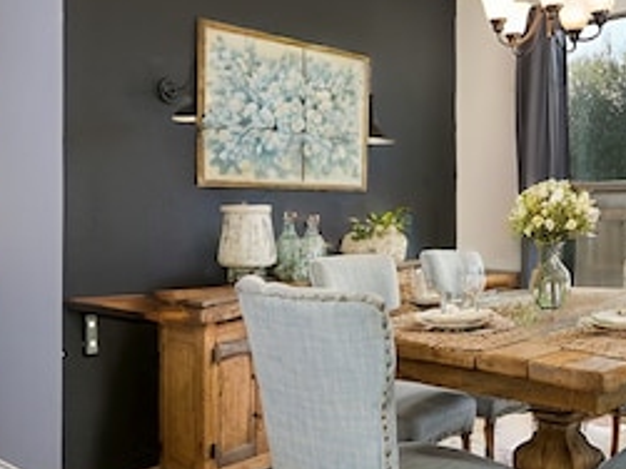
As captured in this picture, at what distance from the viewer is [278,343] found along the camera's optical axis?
5.14ft

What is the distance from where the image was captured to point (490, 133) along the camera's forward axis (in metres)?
5.13

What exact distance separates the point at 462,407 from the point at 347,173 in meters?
1.98

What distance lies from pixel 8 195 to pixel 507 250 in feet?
10.6

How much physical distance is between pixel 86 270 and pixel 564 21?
219cm

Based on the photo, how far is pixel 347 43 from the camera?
441 centimetres

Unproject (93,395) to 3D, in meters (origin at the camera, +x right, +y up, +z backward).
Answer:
(-0.93, -0.68, -3.12)

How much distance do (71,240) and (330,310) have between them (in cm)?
190

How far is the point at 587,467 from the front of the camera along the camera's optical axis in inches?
87.9

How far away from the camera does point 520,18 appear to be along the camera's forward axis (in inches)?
113

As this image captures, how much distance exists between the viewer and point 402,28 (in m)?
4.85

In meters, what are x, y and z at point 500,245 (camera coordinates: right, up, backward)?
(1.31, -0.08, -5.06)

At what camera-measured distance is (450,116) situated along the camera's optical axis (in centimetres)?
526

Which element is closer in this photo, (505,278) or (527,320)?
(527,320)

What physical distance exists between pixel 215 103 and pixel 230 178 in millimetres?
376

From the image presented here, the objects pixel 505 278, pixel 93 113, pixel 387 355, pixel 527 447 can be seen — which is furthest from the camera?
pixel 505 278

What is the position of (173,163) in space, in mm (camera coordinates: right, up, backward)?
(-658, 338, -3444)

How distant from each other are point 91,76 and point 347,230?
184 cm

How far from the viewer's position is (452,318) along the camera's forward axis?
7.04 ft

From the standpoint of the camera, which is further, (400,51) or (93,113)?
(400,51)

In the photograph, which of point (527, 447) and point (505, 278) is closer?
point (527, 447)

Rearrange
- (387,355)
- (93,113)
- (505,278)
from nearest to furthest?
(387,355) < (93,113) < (505,278)

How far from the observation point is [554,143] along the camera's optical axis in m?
4.65
